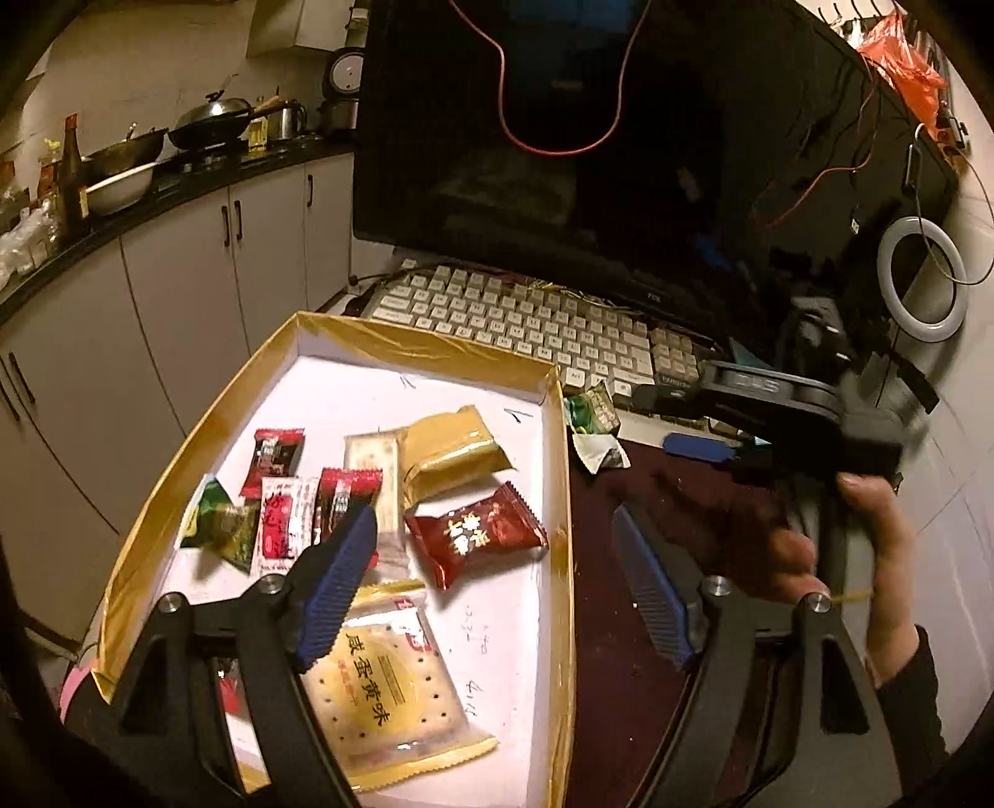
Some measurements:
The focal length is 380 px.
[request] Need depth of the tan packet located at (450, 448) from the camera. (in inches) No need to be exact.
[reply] About 9 inches.
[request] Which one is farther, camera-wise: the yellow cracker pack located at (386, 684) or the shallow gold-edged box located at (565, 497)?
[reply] That would be the shallow gold-edged box.
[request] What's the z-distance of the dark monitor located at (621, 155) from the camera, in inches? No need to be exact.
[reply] Looks like 11 inches.
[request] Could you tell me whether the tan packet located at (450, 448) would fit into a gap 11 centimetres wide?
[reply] Yes.
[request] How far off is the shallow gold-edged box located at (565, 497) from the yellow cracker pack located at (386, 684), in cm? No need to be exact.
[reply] They're about 14 centimetres apart.
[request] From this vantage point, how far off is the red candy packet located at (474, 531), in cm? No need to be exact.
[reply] Somewhere near 20 centimetres.
